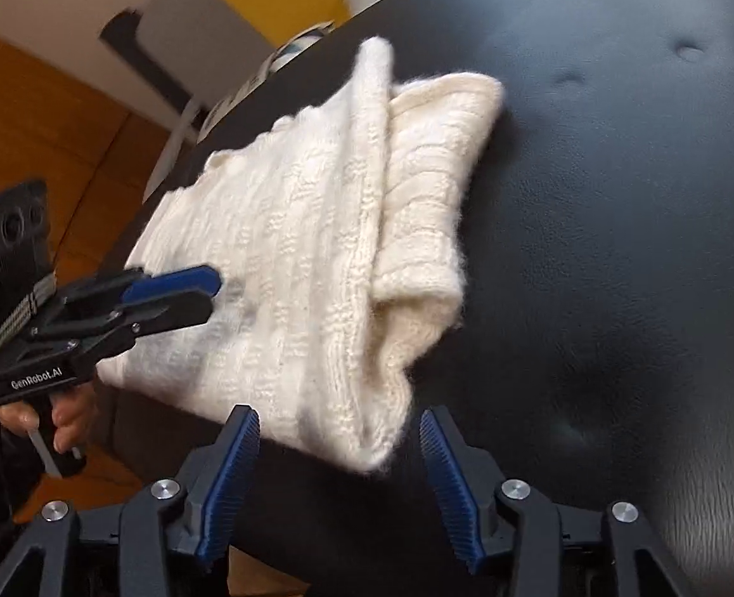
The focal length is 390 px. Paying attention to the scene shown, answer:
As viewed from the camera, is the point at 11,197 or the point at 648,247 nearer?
the point at 648,247

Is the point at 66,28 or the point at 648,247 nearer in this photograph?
the point at 648,247

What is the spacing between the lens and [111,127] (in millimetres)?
1278

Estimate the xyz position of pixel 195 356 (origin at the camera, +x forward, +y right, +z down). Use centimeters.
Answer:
(21.0, -9.9, 3.4)

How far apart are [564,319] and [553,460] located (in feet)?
0.165

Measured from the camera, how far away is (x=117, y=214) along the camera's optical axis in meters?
1.279

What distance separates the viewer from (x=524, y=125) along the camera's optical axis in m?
0.172

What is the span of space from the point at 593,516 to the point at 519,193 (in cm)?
13.6

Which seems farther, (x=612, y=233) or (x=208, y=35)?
(x=208, y=35)

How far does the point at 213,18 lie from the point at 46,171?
850 mm

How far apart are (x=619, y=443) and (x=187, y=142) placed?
1.277 m

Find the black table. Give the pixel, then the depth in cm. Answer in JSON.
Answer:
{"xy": [632, 245], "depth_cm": 12.0}

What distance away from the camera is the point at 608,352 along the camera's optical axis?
0.115 meters

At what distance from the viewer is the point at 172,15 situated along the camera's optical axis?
83.8 centimetres

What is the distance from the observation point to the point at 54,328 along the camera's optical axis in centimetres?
16.7

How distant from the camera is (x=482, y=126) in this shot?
0.164 metres

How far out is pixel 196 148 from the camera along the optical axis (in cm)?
61.3

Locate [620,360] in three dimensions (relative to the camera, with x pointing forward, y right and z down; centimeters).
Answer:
(11.1, 8.6, 2.0)

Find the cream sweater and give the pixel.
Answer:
(321, 245)
